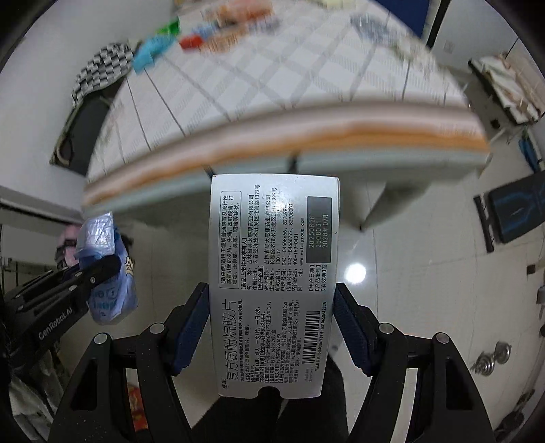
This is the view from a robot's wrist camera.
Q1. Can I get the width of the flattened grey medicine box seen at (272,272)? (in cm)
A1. 6.4 cm.

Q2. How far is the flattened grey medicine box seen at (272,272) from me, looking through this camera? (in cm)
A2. 10.0 cm.

